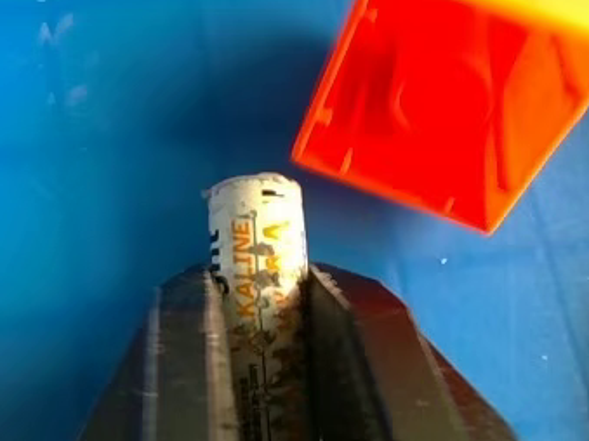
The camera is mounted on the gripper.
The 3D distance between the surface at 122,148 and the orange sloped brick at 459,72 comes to 5.5 cm.
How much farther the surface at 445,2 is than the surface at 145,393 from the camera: 3.5 cm.
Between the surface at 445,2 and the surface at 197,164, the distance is 4.6 cm.
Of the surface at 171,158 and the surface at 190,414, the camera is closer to the surface at 190,414.
